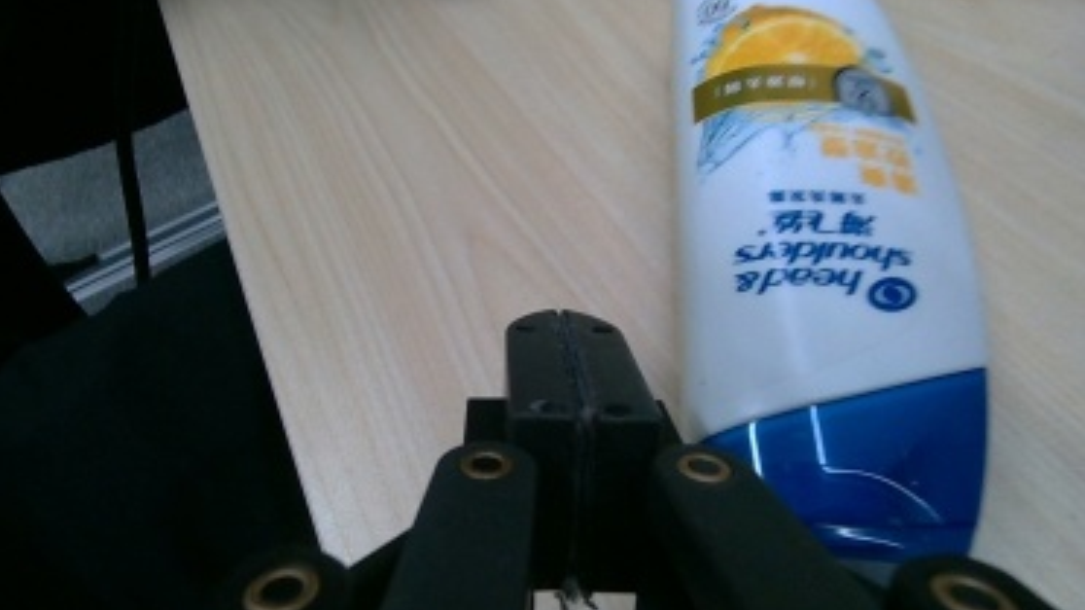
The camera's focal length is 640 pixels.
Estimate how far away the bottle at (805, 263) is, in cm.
12.5
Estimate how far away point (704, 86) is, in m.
0.157
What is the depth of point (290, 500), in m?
0.253
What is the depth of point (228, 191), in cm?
22.5
